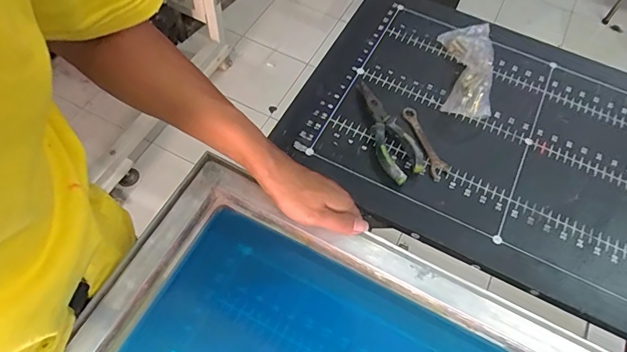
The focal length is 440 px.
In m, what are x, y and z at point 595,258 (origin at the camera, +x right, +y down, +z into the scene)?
(0.333, 0.097, 0.515)

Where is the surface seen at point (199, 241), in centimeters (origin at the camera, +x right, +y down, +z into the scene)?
(-12.9, 7.4, 49.4)

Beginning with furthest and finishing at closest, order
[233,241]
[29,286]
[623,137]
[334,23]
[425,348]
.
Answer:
[334,23] → [623,137] → [233,241] → [425,348] → [29,286]

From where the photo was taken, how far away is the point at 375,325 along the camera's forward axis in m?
0.455

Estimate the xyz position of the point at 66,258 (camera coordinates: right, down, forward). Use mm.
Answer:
(-173, 57, 305)

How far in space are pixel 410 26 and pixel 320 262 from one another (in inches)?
16.70

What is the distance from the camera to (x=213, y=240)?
0.494 meters

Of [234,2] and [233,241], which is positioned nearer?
[233,241]

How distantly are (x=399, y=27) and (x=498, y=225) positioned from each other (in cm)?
35.1

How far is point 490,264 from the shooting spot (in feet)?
1.642

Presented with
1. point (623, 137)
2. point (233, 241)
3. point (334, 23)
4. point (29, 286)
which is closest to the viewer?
point (29, 286)

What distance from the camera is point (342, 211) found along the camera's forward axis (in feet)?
1.524

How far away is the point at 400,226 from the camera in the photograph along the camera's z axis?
20.54 inches

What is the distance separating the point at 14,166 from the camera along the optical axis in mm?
242

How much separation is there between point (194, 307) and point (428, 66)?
0.472 meters

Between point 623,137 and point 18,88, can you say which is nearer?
point 18,88

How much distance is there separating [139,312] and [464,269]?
1.204ft

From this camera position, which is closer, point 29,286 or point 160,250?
point 29,286

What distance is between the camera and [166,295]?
0.465 meters

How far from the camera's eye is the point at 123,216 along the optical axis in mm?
544

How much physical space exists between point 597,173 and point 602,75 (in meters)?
0.182

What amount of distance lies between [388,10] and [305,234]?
1.409 feet

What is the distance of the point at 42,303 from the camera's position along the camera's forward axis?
0.289 m
